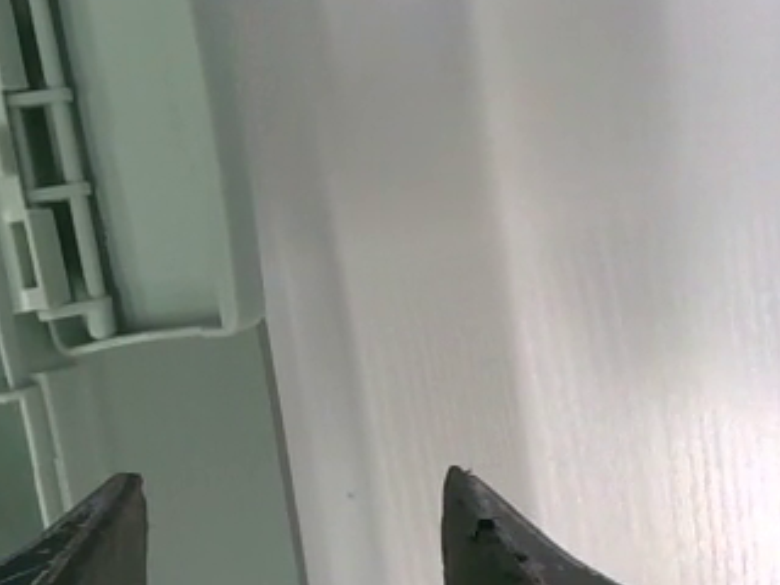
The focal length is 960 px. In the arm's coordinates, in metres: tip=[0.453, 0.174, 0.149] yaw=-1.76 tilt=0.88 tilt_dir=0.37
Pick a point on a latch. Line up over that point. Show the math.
Latch: pixel (115, 113)
Where the gripper would land: (558, 375)
Gap right in the picture ≈ -0.065 m
Gap up in the picture ≈ 0.063 m
Picture right, in the arm's axes = (cos(yaw), sin(yaw)) = (cos(-1.76), sin(-1.76)) = (-0.188, -0.982)
Picture up, in the arm's axes = (-sin(yaw), cos(yaw)) = (0.982, -0.188)
Move = gap right * picture right + gap up * picture up = -0.065 * (-0.188, -0.982) + 0.063 * (0.982, -0.188) = (0.074, 0.052) m
Goal = tip + move = (0.453, 0.174) + (0.074, 0.052) = (0.527, 0.226) m
Distance to move = sqrt(0.074^2 + 0.052^2) = 0.090 m
Lined up before the move (within 0.02 m)? 0.090 >= 0.02, so no
